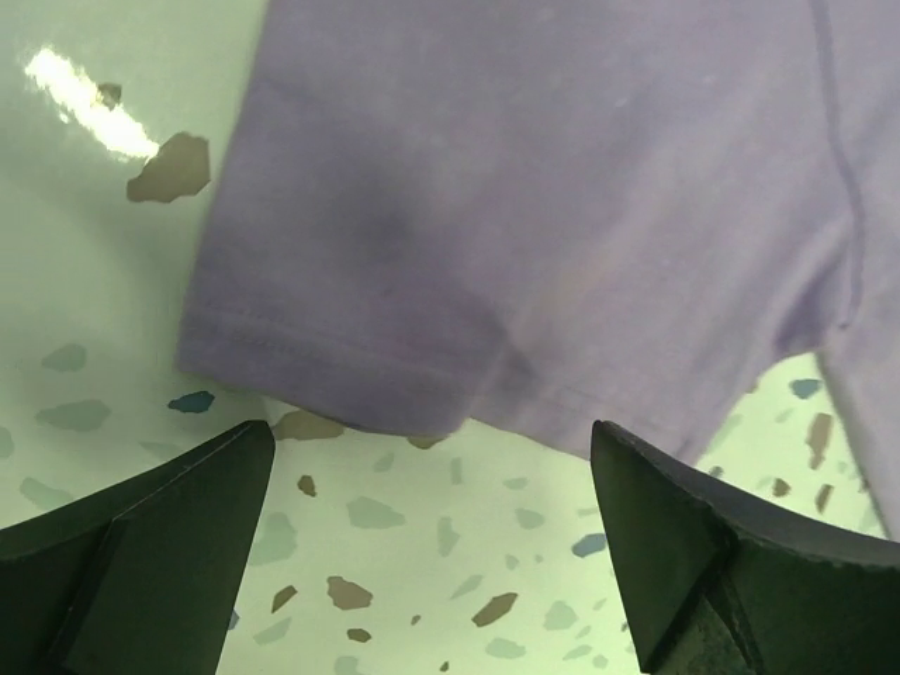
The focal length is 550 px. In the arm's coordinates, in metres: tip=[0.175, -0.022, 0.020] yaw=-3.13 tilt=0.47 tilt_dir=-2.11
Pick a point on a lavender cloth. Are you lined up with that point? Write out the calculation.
Lavender cloth: pixel (536, 218)
Going straight down, the gripper lands at: (415, 400)
Gap right in the image ≈ 0.034 m
Gap up in the image ≈ 0.053 m
Image right, in the arm's axes = (cos(yaw), sin(yaw)) = (cos(-3.13), sin(-3.13)) = (-1.000, -0.012)
Image up, in the arm's axes = (-sin(yaw), cos(yaw)) = (0.012, -1.000)
Move = gap right × image right + gap up × image up = 0.034 × (-1.000, -0.012) + 0.053 × (0.012, -1.000) = (-0.033, -0.053) m
New position = tip + move = (0.175, -0.022) + (-0.033, -0.053) = (0.142, -0.075) m
Length of the move = √((-0.033)² + (-0.053)²) = 0.062 m
Lined up (within 0.02 m)? 0.062 ≥ 0.02, so no
